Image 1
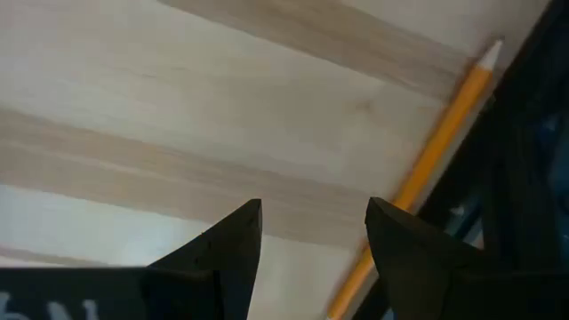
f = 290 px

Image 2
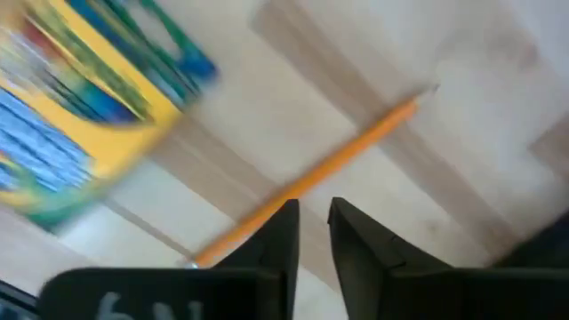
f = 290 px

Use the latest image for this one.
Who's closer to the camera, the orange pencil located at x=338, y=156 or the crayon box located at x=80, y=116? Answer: The crayon box
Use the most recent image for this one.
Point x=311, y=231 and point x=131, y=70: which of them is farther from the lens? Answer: Point x=311, y=231
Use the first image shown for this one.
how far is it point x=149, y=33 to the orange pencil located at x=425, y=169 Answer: 13.2 centimeters
